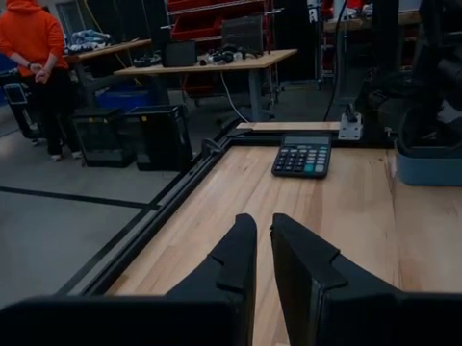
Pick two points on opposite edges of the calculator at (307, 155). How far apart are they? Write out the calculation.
Real size ≈ 11.5 cm
Opposite edges: (277, 154), (329, 156)
Size in the image = √((329 − 277)² + (156 − 154)²) = 52 px
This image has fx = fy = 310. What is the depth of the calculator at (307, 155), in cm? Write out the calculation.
Distance from the camera = focal length × real size / size in the image = 310 × 11.5 / 52 = 68.6 cm
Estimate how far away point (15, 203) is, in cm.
261.1
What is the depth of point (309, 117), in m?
3.06
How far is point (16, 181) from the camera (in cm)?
300.7
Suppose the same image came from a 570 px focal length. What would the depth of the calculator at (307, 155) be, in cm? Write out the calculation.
Distance from the camera = focal length × real size / size in the image = 570 × 11.5 / 52 = 126.1 cm
